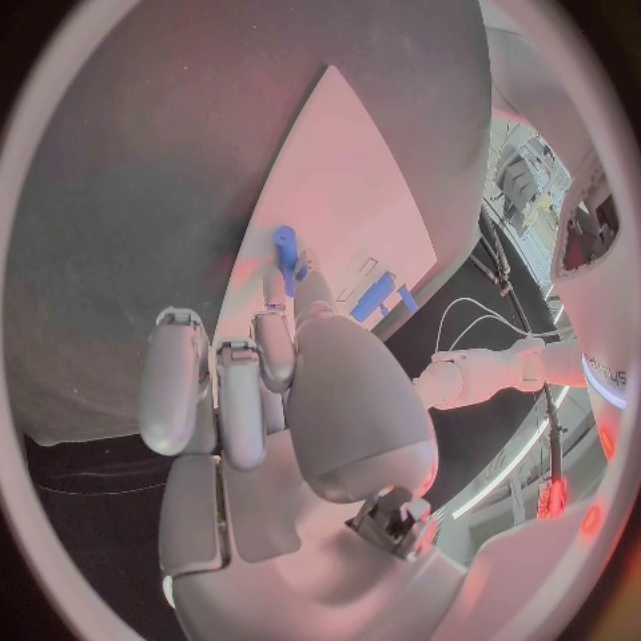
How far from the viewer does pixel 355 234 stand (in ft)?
0.478

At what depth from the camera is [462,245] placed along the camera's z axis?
374mm

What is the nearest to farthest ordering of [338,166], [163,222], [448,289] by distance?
[163,222], [338,166], [448,289]

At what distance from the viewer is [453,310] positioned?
619mm

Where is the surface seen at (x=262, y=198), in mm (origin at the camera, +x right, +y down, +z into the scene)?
(-28, -53, 88)

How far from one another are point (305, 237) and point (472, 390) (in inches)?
16.91

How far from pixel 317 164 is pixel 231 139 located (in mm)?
47

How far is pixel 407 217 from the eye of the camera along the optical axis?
164 mm

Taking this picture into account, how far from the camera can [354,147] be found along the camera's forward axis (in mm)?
87

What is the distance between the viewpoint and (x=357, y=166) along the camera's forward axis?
9.8cm

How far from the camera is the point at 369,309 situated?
0.704ft

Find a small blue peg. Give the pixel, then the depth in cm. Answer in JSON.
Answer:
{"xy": [287, 249], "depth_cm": 10.9}

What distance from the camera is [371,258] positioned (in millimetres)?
171

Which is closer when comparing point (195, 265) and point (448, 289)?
point (195, 265)

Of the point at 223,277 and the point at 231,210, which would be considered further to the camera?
the point at 223,277

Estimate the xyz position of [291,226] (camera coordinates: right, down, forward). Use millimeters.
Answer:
(-14, -48, 110)

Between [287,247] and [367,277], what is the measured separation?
4.25 inches

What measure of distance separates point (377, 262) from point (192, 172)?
168mm
